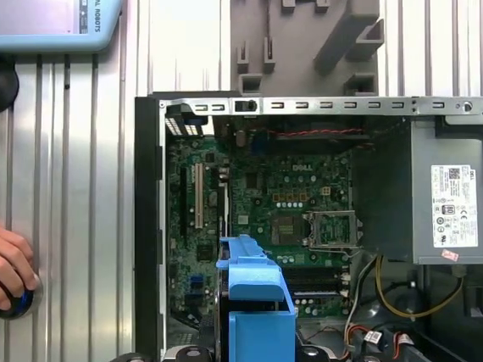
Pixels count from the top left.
the white label at <452, 181> major axis length ... 8 centimetres
the white label at <452, 181> breadth ... 4 centimetres
the white label at <452, 181> distance to camera ... 32 centimetres
